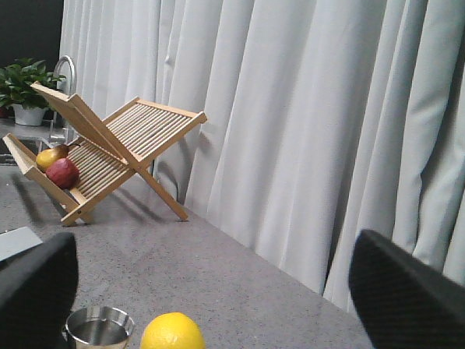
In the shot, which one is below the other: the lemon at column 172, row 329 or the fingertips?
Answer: The lemon at column 172, row 329 appears below the fingertips in the shot.
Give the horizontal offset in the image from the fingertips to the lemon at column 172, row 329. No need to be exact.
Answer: I'd say 2 inches to the left.
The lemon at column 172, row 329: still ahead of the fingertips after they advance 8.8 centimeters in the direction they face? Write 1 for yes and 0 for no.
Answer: 1
